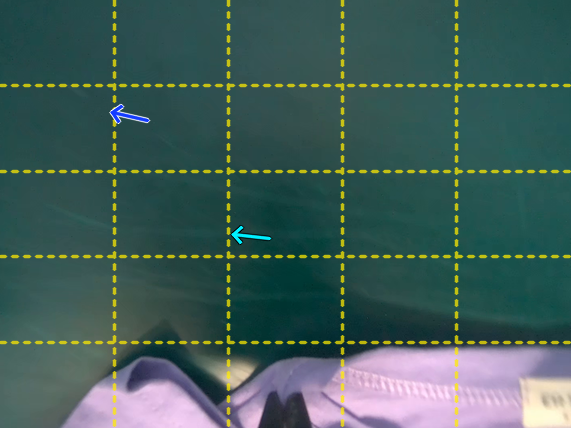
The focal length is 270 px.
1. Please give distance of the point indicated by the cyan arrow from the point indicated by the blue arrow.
5.4cm
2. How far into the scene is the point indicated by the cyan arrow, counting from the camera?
9.5cm
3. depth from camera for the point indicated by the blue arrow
8.9cm
